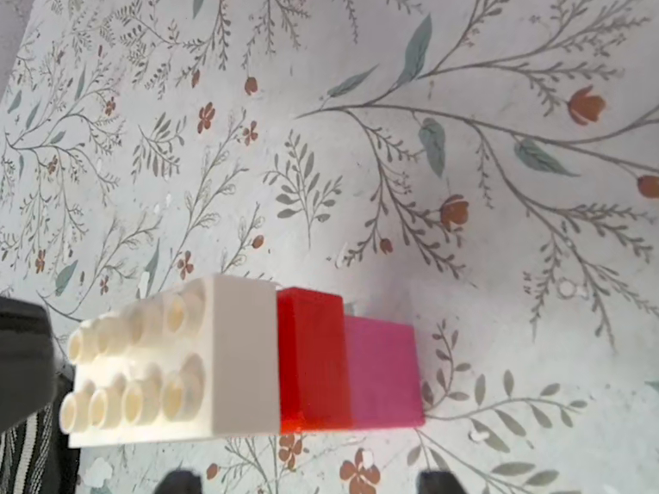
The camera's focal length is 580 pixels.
Point 336,219 has a depth from the camera of 246 millimeters.
Point 511,380 is at a depth of 186 millimeters.
When point 513,423 and point 279,27 are compared by distance to the camera, the closer is point 513,423.
Of point 143,274 and point 224,430, the shallower in depth is point 224,430.
The actual distance between point 143,274 and point 279,27 is close to 155 millimeters.
The 3D distance between point 336,219 and point 224,430 comes to 134 millimeters.
